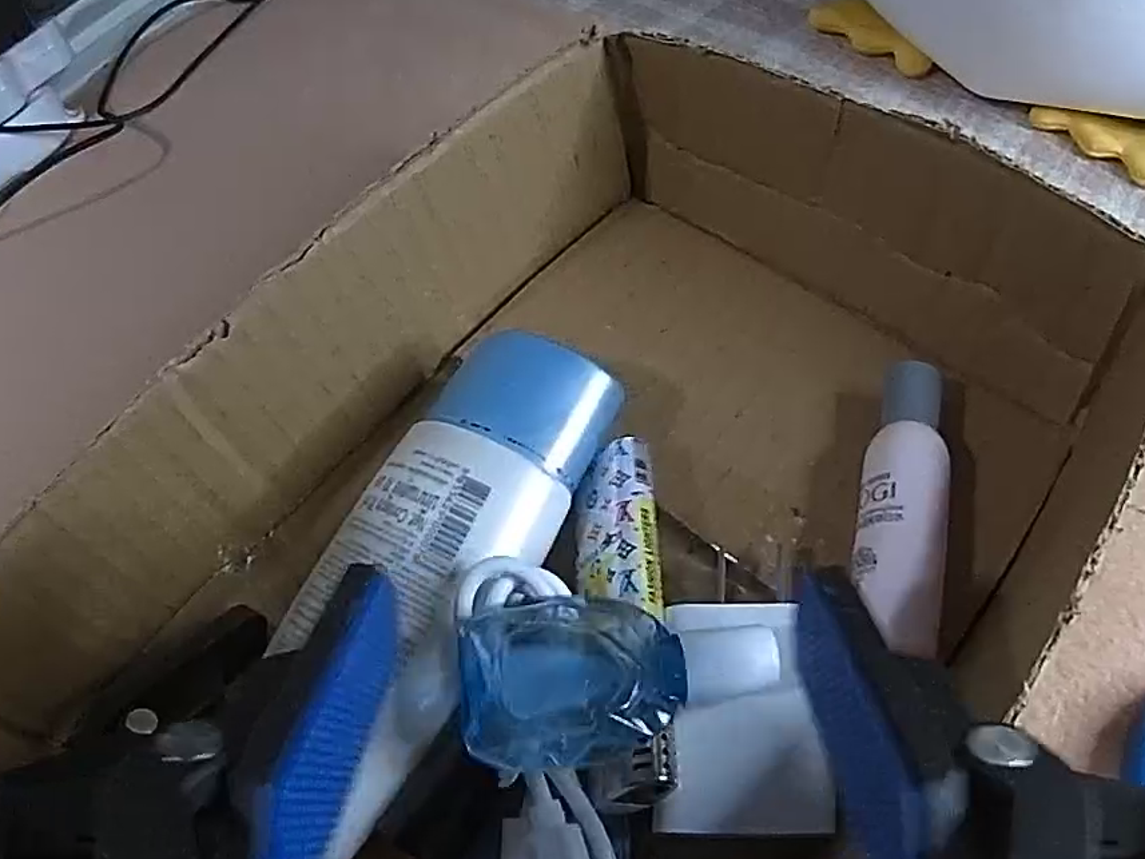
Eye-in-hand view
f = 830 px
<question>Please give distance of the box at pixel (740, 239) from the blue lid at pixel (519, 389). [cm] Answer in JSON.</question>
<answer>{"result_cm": 8.9}</answer>
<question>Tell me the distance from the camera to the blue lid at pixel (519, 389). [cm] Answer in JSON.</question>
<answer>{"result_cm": 18.5}</answer>
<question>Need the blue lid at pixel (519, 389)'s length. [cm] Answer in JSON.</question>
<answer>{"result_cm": 3.8}</answer>
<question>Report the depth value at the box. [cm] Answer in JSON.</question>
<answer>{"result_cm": 23.5}</answer>
